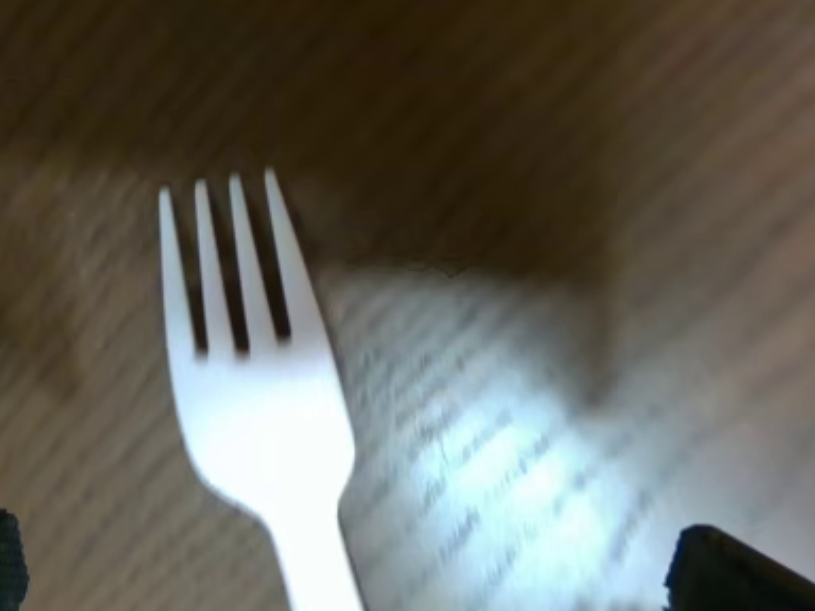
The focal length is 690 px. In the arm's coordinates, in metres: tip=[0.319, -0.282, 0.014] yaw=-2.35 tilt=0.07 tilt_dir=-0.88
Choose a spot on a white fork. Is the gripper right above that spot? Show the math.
White fork: at (264, 419)
Where the gripper would land: (338, 473)
Error right in the picture ≈ -0.012 m
Error up in the picture ≈ 0.011 m
Picture right, in the arm's axes = (cos(yaw), sin(yaw)) = (cos(-2.35), sin(-2.35)) = (-0.703, -0.711)
Picture up, in the arm's axes = (-sin(yaw), cos(yaw)) = (0.711, -0.703)
Move = error right × picture right + error up × picture up = -0.012 × (-0.703, -0.711) + 0.011 × (0.711, -0.703) = (0.016, 0.001) m
Target = tip + move = (0.319, -0.282) + (0.016, 0.001) = (0.335, -0.281) m
Length of the move = √(0.016² + 0.001²) = 0.016 m
Lined up (within 0.02 m)? 0.016 < 0.02, so yes
